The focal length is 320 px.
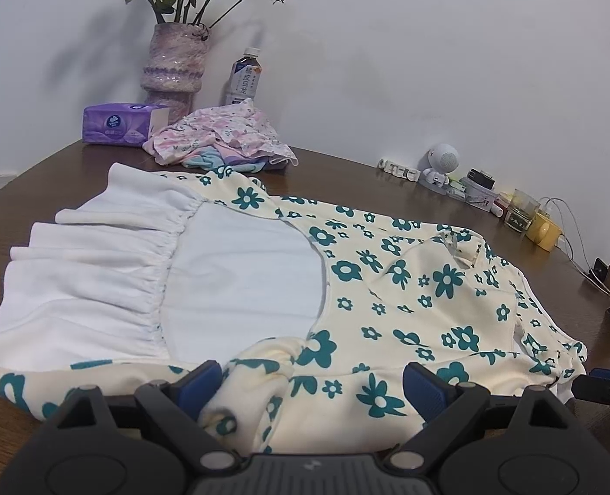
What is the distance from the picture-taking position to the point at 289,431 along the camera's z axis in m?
0.136

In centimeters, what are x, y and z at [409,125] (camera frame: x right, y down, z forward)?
(26.9, -32.9, 78.0)

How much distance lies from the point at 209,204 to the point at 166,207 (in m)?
0.046

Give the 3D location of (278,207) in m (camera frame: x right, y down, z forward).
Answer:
(-0.029, -0.044, 0.351)

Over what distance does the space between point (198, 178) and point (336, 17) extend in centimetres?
56.9

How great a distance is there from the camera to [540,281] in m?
0.470

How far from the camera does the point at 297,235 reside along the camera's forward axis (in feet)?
1.056

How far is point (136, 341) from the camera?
15.4 cm

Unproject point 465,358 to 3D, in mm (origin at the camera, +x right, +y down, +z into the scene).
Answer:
(111, 73, 192)

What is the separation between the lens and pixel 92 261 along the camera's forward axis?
19.0cm

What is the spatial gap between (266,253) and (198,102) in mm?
579

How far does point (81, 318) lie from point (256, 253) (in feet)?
0.507

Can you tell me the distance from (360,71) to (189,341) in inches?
29.37

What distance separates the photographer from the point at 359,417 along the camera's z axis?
153 millimetres

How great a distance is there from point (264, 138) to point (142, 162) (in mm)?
217

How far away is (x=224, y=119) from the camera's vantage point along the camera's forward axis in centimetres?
52.6

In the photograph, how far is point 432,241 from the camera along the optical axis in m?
0.316

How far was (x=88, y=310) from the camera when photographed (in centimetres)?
15.8

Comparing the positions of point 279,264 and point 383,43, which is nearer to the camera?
point 279,264

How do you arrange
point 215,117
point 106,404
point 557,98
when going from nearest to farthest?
point 106,404 < point 215,117 < point 557,98

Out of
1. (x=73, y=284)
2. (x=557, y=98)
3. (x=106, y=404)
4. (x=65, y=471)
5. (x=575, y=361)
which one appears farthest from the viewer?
(x=557, y=98)

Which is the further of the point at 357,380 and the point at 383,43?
the point at 383,43

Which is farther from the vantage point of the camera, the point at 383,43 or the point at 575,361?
the point at 383,43
